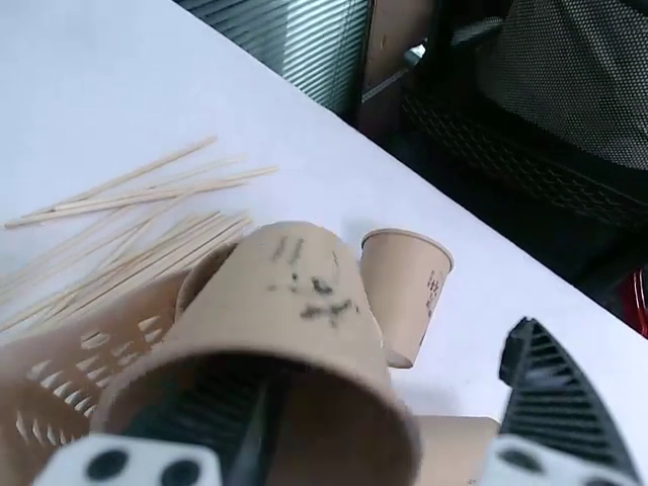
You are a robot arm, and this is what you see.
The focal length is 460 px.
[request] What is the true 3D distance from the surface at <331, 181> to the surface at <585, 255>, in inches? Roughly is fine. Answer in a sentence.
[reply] distance from the surface at <331, 181> to the surface at <585, 255> is roughly 17 in
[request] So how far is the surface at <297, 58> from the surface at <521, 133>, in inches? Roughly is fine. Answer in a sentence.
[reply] In the real scene, the surface at <297, 58> and the surface at <521, 133> are separated by 26 in, point to point.
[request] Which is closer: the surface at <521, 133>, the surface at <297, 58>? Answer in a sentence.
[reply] Of the surface at <297, 58> and the surface at <521, 133>, the one nearer the lens is the surface at <521, 133>.
